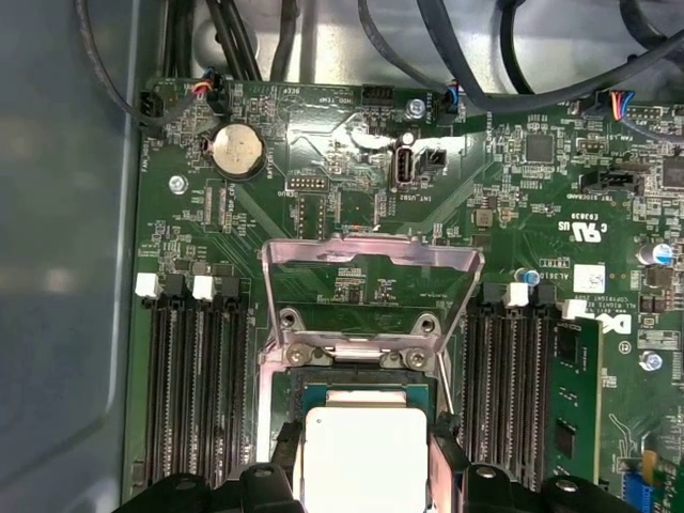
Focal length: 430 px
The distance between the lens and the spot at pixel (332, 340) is 17cm.
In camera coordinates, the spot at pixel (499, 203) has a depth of 17cm.
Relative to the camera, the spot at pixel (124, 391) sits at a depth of 17cm.
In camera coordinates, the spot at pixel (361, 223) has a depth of 17cm.
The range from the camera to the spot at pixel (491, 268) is 17cm.
